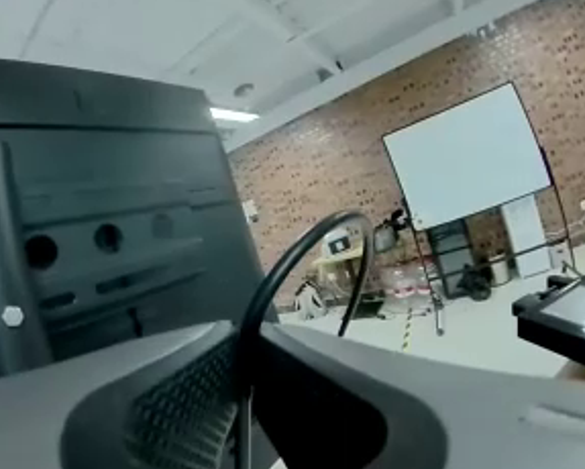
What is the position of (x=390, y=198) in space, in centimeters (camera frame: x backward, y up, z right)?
(-348.7, 38.2, 111.4)

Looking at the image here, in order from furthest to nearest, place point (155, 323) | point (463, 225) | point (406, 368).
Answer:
1. point (463, 225)
2. point (155, 323)
3. point (406, 368)

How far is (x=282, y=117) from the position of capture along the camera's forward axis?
3797mm

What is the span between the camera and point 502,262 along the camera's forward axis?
2901 mm

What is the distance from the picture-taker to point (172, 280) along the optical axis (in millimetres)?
322

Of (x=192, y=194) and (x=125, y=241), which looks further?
(x=192, y=194)

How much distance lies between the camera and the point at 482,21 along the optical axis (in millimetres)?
2646

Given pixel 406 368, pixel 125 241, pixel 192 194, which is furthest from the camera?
pixel 192 194

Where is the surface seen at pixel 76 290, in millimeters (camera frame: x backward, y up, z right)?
(-234, -57, -186)

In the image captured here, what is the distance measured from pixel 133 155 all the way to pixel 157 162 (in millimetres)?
44

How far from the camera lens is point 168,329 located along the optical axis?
0.394 metres

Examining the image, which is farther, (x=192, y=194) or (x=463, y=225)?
(x=463, y=225)

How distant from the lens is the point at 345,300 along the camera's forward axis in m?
3.939

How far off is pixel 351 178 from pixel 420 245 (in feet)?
3.621

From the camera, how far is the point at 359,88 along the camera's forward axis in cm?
337.4

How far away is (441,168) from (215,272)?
2.503 meters

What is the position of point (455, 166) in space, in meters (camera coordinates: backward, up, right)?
(-2.438, 0.520, 1.366)

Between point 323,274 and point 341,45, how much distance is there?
2.750 metres

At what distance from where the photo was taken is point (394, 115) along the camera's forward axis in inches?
129.13

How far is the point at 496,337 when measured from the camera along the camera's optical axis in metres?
2.222

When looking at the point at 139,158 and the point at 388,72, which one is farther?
the point at 388,72

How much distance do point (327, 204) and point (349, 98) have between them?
1.312 m

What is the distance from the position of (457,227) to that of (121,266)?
3.308 m
